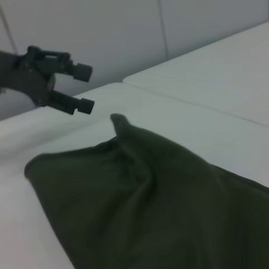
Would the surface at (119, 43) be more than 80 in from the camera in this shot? no
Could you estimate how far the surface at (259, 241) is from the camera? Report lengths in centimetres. 30.9 cm
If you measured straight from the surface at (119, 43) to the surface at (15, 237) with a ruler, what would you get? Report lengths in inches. 24.5 in
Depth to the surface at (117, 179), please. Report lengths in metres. 0.435 m
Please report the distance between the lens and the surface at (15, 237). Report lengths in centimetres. 37.9 cm
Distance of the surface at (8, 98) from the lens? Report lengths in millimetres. 802 mm
